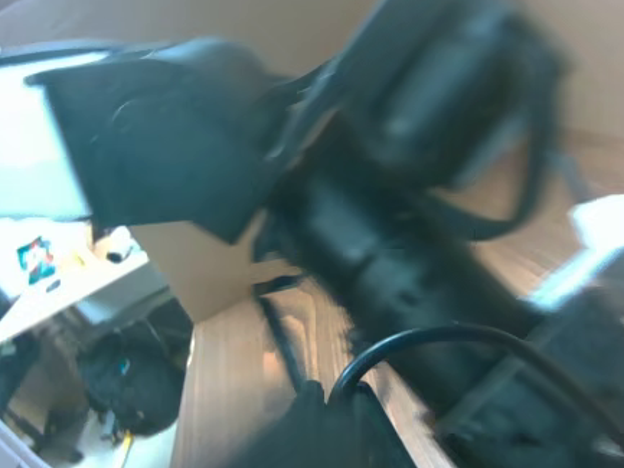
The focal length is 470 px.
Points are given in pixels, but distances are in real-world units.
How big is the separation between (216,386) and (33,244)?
1.95m

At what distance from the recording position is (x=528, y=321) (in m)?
0.15

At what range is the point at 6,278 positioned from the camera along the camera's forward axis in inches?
93.91

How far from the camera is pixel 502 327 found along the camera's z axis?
15.0 centimetres

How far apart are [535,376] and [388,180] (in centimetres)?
8.2

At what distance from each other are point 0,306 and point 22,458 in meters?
2.39

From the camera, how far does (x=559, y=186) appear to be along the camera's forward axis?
68.4 cm

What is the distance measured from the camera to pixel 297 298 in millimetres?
802

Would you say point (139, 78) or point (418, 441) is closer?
point (139, 78)

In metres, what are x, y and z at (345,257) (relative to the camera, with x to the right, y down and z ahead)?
(0.012, 0.008, 0.169)

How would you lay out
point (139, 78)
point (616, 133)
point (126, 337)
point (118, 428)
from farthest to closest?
point (126, 337) → point (118, 428) → point (616, 133) → point (139, 78)

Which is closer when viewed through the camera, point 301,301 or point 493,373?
point 493,373

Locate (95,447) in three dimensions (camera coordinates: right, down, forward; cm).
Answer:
(-99.0, 98.1, 219.9)

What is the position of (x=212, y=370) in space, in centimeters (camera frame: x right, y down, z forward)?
(-15.5, 21.6, 74.6)

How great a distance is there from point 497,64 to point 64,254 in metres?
2.31

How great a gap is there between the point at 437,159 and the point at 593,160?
670mm

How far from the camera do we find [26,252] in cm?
228.3

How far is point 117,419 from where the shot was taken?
7.082 ft

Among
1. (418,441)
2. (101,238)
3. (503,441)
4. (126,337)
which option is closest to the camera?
(503,441)

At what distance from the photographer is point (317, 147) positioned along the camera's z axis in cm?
17.2

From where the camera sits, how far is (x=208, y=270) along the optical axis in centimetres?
87.1

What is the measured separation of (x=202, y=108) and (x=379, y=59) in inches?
2.38

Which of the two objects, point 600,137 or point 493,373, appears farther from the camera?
point 600,137
